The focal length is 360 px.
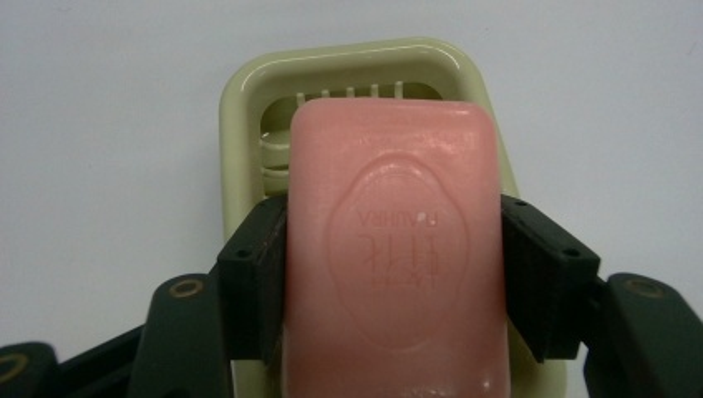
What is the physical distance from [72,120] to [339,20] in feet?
0.387

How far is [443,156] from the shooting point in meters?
0.081

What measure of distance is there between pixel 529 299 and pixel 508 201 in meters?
0.025

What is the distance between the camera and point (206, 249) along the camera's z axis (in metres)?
0.131

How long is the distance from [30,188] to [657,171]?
245mm

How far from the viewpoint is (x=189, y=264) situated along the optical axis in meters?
0.129

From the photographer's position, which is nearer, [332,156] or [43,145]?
[332,156]

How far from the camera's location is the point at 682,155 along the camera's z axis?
0.482 ft

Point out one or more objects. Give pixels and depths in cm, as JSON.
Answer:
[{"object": "cream dish", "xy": [241, 108], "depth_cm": 11.3}]

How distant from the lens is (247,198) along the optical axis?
10.6 cm

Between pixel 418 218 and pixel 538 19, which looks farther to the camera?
pixel 538 19

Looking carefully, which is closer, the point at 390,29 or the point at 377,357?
the point at 377,357

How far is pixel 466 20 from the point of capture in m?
0.162

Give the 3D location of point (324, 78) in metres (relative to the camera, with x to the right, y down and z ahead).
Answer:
(-0.009, -0.041, 0.122)

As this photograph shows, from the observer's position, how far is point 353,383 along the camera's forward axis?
7.4 centimetres

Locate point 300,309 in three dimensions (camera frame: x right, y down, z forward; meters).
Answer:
(-0.011, 0.024, 0.077)

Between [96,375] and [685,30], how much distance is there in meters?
0.246

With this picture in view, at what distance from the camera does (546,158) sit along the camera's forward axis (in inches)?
5.70
